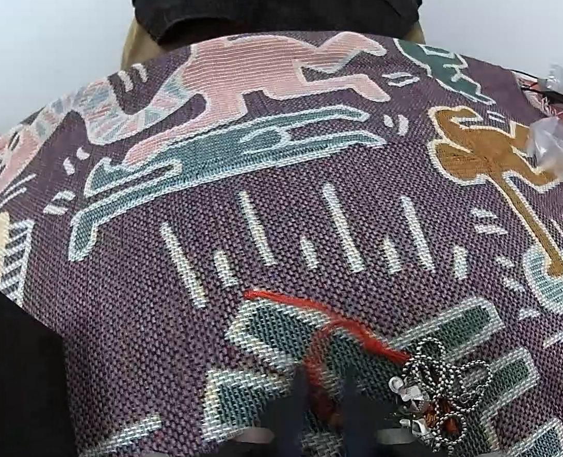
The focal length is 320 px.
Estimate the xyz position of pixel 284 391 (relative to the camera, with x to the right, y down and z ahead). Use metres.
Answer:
(0.000, 0.064, 0.114)

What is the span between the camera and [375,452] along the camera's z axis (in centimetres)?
6.2

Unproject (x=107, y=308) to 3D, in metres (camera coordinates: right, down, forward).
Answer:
(-0.091, 0.036, 0.142)

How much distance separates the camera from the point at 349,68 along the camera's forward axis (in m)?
0.298

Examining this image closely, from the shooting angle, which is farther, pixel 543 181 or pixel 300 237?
pixel 543 181

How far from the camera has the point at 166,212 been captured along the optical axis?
0.590 feet

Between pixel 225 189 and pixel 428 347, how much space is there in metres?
0.141

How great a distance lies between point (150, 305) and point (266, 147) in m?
0.125

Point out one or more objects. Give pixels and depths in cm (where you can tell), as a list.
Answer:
- black jewelry box (19, 398)
- silver ball chain (443, 398)
- red cord bracelet (319, 341)
- patterned cloth (267, 223): 17.1 cm

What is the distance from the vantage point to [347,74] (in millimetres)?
294

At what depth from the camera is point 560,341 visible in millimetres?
117

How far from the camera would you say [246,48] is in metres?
0.279

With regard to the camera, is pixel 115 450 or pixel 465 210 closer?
pixel 115 450

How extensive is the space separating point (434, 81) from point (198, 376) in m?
0.349

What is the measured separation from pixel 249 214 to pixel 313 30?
1.324ft

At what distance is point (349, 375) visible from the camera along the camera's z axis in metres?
0.118

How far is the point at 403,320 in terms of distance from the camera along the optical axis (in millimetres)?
132

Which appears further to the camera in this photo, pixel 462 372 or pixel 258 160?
pixel 258 160
